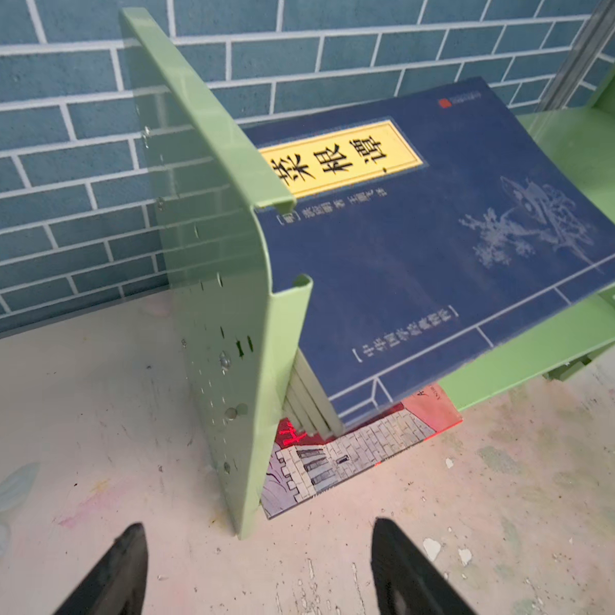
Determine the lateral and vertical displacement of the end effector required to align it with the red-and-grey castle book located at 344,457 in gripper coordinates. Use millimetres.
right 74 millimetres and down 125 millimetres
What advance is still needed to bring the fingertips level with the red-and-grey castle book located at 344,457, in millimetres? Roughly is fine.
152 millimetres
